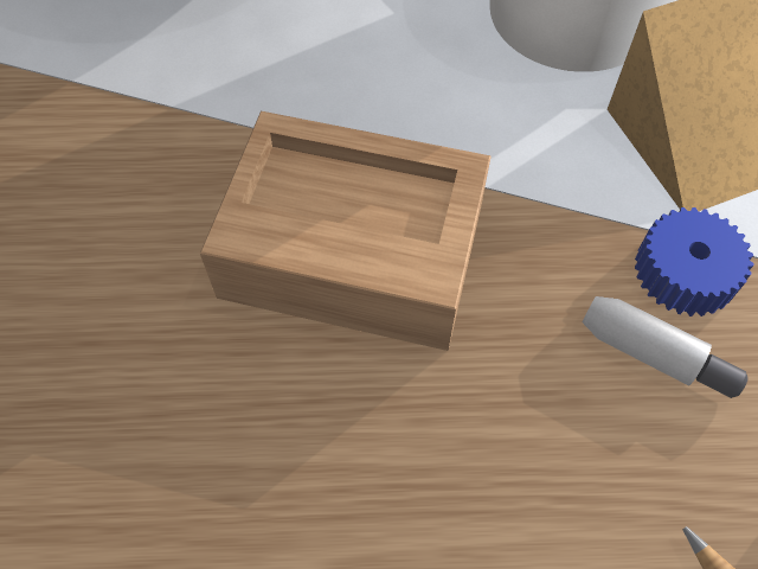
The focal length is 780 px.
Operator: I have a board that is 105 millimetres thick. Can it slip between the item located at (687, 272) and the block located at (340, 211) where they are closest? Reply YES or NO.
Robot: NO
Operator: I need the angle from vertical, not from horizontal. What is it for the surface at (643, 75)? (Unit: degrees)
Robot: Around 0 deg
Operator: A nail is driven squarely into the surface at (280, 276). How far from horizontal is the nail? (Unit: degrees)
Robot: Around 1 deg
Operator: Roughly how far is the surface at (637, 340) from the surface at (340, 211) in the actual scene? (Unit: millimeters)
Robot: Around 104 millimetres
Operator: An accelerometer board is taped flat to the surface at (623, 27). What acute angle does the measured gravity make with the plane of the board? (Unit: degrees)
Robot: Around 6 deg
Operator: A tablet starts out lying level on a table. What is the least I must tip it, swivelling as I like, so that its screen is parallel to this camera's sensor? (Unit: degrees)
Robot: Around 30 deg
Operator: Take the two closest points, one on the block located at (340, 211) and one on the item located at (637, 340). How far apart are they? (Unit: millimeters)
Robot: Around 41 millimetres
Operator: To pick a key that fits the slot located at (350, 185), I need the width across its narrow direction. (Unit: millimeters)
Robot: Around 30 millimetres
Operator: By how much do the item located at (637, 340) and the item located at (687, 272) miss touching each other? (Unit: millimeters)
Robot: Around 10 millimetres
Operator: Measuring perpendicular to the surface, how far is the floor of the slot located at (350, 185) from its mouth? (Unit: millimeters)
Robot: Around 8 millimetres
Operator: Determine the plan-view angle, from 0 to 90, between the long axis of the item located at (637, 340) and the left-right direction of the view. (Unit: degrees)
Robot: Around 32 deg
